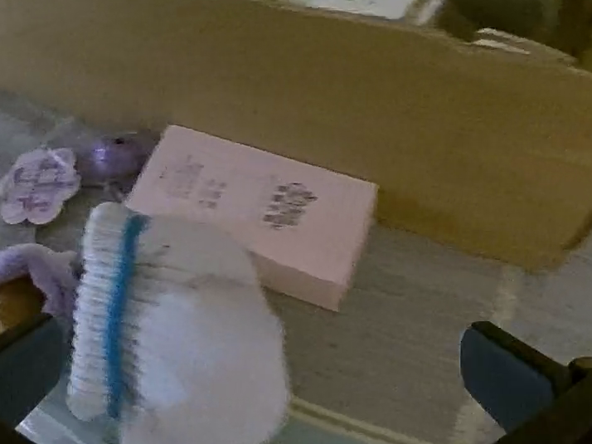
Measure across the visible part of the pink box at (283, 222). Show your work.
Real size ≈ 8.1 cm
Edges: (142, 170), (362, 251)
Size in pixels = sqrt((362 - 142)^2 + (251 - 170)^2) = 234 px
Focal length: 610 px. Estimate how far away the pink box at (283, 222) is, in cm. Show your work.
Distance from the camera = focal length * real size / size in pixels = 610 * 8.1 / 234 = 21.1 cm
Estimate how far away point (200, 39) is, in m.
0.17
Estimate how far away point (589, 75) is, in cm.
12.5
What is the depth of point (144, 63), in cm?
19.8
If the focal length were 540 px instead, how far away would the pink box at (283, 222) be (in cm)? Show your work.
Distance from the camera = focal length * real size / size in pixels = 540 * 8.1 / 234 = 18.7 cm
